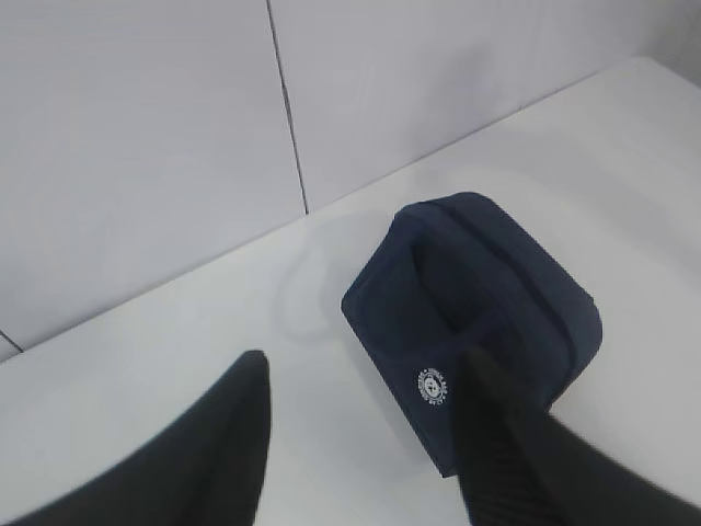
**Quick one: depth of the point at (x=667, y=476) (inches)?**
About 20.5 in.

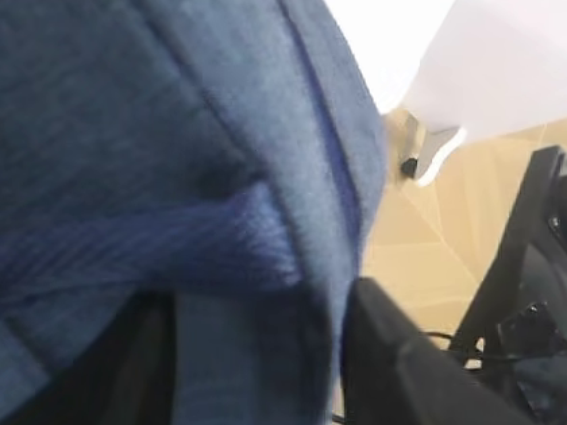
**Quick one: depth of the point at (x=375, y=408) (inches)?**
About 3.9 in.

